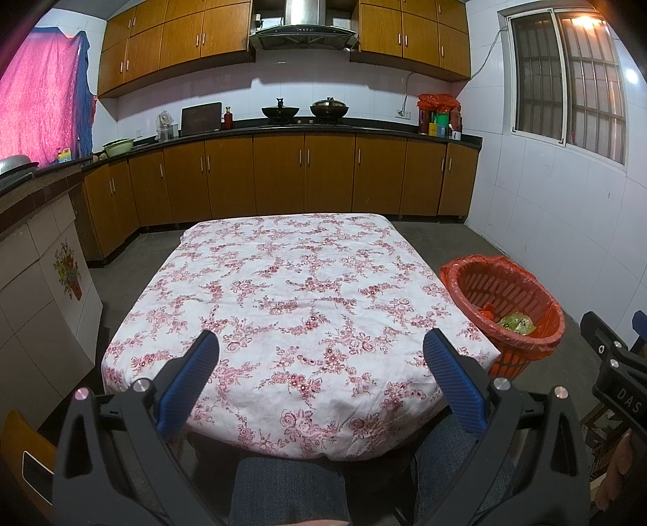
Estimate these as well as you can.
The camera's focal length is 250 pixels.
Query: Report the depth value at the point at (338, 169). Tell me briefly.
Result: The point at (338, 169) is at a depth of 1.78 m.
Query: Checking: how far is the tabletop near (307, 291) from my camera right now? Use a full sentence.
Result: The z-distance from the camera to the tabletop near (307, 291) is 0.40 m.
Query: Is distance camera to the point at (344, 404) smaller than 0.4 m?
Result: Yes.
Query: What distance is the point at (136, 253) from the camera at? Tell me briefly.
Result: The point at (136, 253) sits 1.52 m from the camera.
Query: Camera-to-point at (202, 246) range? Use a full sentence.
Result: The picture puts the point at (202, 246) at a depth of 0.54 m.
